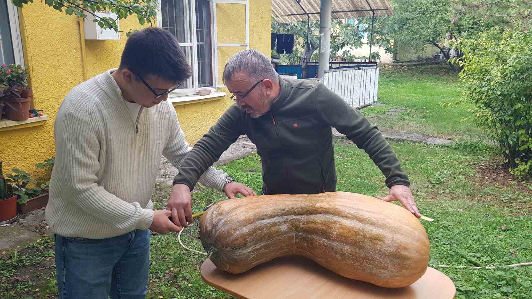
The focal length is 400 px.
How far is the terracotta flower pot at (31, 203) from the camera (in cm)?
475.0
